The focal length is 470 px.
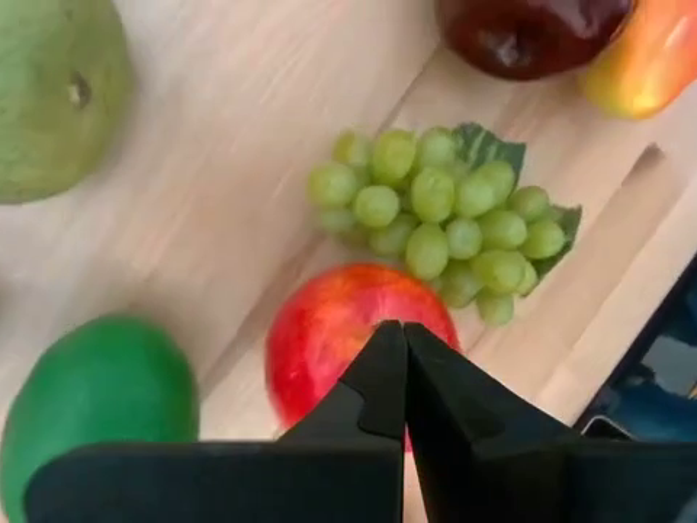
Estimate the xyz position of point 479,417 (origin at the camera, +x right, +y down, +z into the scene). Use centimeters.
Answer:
(1.8, 2.1, 6.3)

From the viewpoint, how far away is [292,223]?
0.706 feet

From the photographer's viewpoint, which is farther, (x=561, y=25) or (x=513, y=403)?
(x=561, y=25)

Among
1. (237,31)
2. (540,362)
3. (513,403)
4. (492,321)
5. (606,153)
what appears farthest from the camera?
(540,362)

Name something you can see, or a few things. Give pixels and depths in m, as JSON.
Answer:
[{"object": "red apple", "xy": [333, 349], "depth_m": 0.158}]

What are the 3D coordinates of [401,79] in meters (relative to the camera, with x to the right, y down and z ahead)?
(0.024, -0.084, 0.215)

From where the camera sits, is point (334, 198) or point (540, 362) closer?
point (334, 198)

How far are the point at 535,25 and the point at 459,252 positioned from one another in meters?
0.09

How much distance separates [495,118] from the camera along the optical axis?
235mm

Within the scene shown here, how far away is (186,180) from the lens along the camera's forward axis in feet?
0.65

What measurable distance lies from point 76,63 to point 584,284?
27.6cm

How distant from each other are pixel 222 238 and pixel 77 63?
91mm

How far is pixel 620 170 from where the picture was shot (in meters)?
0.27

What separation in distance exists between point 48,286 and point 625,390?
35.1 cm

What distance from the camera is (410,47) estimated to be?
0.21 m

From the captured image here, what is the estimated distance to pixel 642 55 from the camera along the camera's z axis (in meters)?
0.20

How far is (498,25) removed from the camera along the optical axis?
6.78 inches

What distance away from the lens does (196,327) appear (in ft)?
0.70
